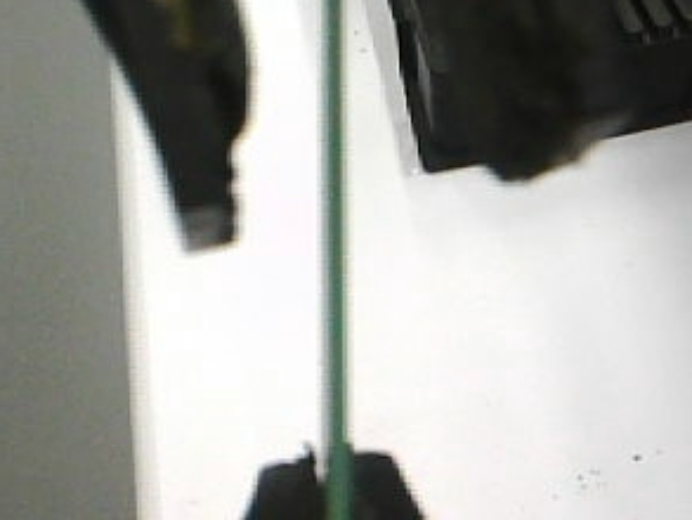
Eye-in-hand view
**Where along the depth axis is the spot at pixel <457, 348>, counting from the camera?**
about 35 cm

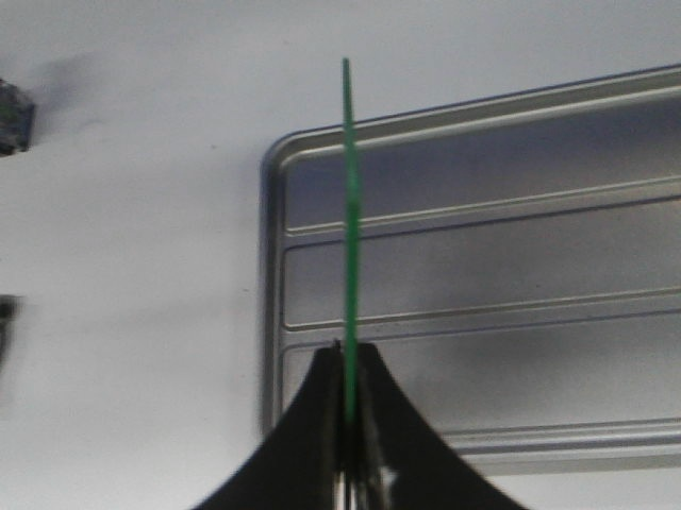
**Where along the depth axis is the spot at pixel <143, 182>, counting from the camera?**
about 27 cm

